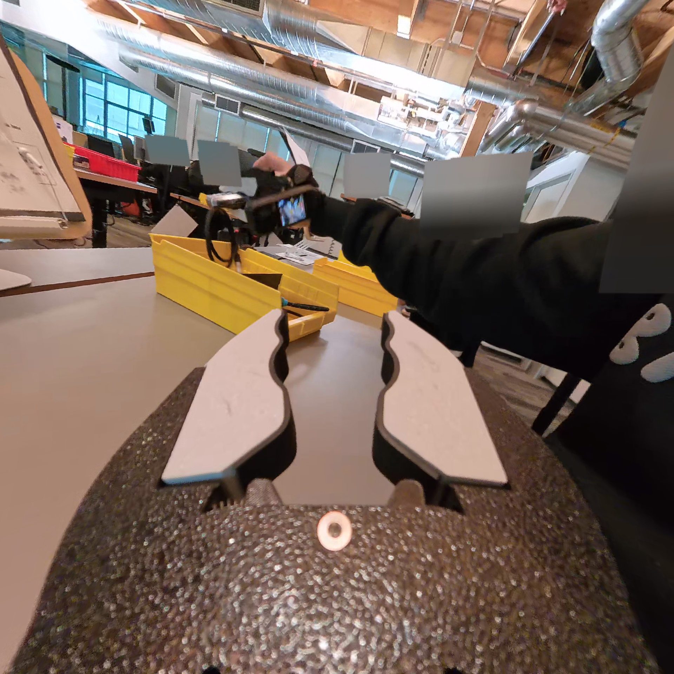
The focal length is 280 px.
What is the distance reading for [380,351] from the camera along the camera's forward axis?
606 millimetres

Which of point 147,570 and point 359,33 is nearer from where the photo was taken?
point 147,570

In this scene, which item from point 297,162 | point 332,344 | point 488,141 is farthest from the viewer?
point 488,141

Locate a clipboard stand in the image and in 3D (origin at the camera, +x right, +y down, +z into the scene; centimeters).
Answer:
[33,182], at (-38.3, -19.5, 35.7)

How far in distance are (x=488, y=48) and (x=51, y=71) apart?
7.098 m

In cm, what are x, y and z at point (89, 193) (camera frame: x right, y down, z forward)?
(-149.4, -86.3, 170.6)

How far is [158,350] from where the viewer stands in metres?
0.365

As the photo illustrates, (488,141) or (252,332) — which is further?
(488,141)

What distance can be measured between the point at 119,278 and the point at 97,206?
2.114m

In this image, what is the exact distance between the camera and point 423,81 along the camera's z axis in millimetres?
3026

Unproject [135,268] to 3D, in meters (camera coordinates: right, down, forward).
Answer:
(-0.430, -0.146, 0.603)

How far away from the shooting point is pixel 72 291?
17.14 inches

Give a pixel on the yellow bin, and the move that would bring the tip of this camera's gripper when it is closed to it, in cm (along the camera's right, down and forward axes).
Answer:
(218, 288), offset (-18.5, -6.6, 30.1)

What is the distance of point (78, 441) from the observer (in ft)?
0.727

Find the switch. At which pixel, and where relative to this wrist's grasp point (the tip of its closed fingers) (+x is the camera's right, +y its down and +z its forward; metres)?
(226, 199), offset (-0.176, -0.208, 0.308)

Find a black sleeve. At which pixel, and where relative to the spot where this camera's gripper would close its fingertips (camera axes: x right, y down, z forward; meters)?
(492,277), offset (0.210, -0.069, 0.238)

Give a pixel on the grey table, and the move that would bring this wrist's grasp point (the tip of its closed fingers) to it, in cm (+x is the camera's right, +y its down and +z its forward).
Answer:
[91,364], offset (-26.1, 4.1, 15.8)

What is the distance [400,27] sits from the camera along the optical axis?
3.062 m

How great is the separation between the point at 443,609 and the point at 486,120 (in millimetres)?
4575

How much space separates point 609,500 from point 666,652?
0.105 m

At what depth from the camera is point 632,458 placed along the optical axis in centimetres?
25.2

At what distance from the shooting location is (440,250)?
418 millimetres
